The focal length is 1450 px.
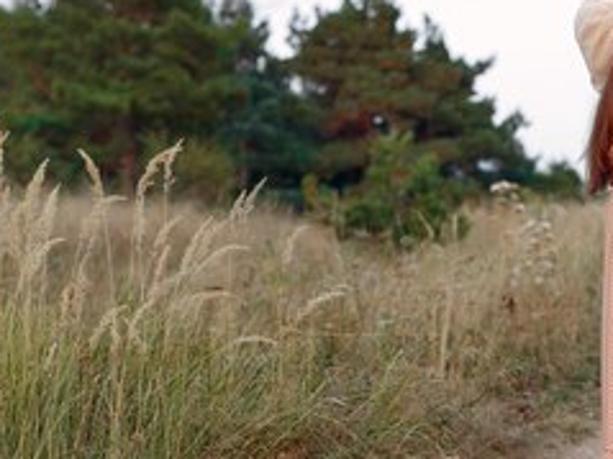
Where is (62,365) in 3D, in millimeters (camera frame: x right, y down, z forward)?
(-897, 504, 5484)

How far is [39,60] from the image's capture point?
3273 centimetres

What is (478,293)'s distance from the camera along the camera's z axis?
905cm

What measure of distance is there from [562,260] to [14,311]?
691 cm

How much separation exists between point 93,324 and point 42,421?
1.18m

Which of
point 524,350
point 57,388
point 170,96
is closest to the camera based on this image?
point 57,388

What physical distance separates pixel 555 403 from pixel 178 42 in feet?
79.6

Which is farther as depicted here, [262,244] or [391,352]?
[262,244]

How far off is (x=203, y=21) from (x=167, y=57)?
135 centimetres

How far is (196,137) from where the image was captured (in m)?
31.5

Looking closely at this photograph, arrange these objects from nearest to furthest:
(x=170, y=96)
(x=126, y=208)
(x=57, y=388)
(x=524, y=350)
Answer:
(x=57, y=388)
(x=524, y=350)
(x=126, y=208)
(x=170, y=96)

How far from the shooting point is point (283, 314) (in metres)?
7.28

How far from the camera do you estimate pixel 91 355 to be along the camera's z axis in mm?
5689

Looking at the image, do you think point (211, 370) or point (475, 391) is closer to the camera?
point (211, 370)

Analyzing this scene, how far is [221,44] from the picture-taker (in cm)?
3228

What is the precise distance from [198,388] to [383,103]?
2932 cm

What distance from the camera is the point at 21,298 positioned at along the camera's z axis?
621cm

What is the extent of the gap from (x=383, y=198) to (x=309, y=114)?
21.9 m

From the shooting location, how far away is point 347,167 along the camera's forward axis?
113 ft

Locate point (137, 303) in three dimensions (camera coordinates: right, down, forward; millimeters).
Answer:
(-768, 340, 6734)

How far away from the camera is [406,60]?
35.7 m

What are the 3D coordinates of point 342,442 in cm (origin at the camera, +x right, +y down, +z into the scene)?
(16, 95, 646)

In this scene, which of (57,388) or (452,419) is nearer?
(57,388)
